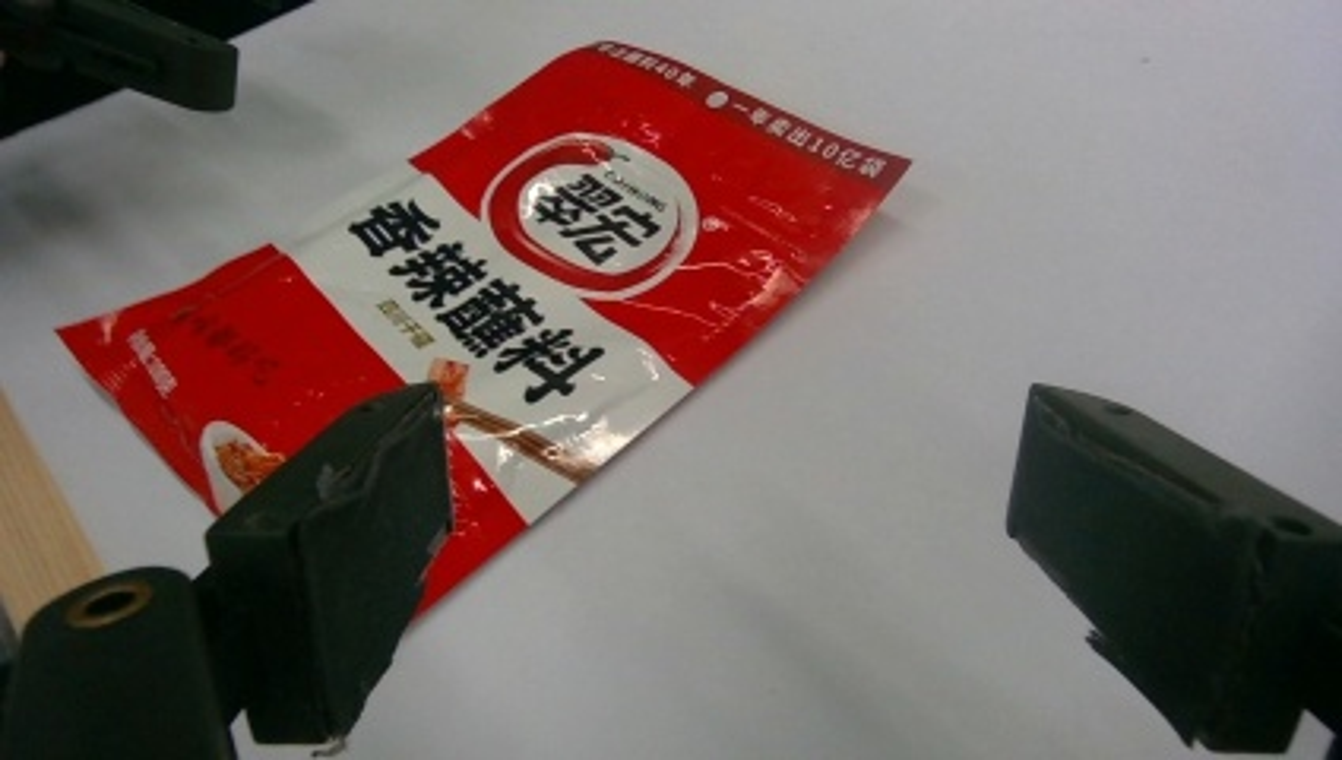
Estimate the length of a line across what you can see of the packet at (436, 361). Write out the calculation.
Actual span ≈ 22.4 cm
Opposite edges: (196, 492), (844, 139)
Apparent span = √((844 - 196)² + (492 - 139)²) = 738 px
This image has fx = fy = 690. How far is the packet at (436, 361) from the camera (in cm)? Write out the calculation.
Depth = focal length · actual span / apparent span = 690 · 22.4 / 738 = 20.9 cm
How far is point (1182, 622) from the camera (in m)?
0.07
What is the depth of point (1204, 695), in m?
0.07
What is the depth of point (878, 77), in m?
0.28
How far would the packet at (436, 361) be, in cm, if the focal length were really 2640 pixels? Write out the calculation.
Depth = focal length · actual span / apparent span = 2640 · 22.4 / 738 = 80.1 cm
